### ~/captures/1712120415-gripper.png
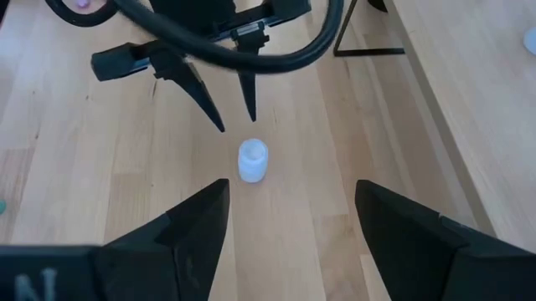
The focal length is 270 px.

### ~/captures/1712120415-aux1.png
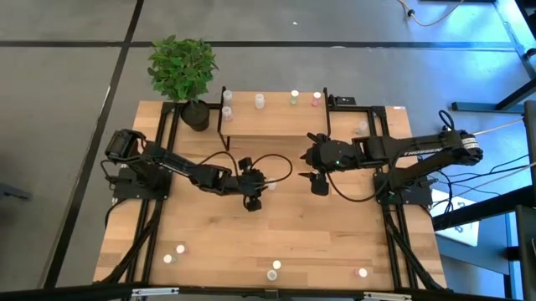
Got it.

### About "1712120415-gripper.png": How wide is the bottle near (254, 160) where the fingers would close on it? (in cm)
3.2

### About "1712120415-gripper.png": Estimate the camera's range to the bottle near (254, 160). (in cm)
28.4

